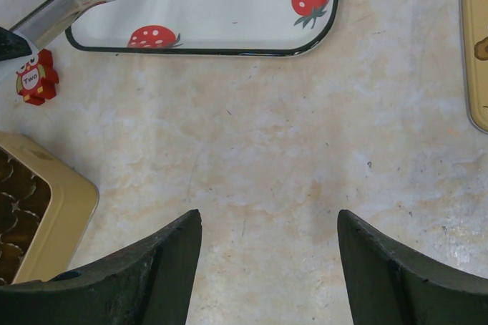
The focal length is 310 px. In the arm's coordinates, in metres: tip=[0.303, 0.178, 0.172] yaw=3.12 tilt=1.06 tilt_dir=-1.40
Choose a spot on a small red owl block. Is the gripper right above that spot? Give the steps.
Small red owl block: at (38, 76)
Spot straight below the gripper: (323, 220)
Gap right in the picture: about -0.368 m
Gap up in the picture: about 0.185 m
Picture right, in the arm's axes = (cos(yaw), sin(yaw)) = (cos(3.12), sin(3.12)) = (-1.000, 0.022)
Picture up, in the arm's axes = (-sin(yaw), cos(yaw)) = (-0.022, -1.000)
Move = gap right * picture right + gap up * picture up = -0.368 * (-1.000, 0.022) + 0.185 * (-0.022, -1.000) = (0.364, -0.193) m
Target = tip + move = (0.303, 0.178) + (0.364, -0.193) = (0.667, -0.015) m
Distance to move = sqrt(0.364^2 + (-0.193)^2) = 0.412 m
Lined up (within 0.02 m)? 0.412 >= 0.02, so no
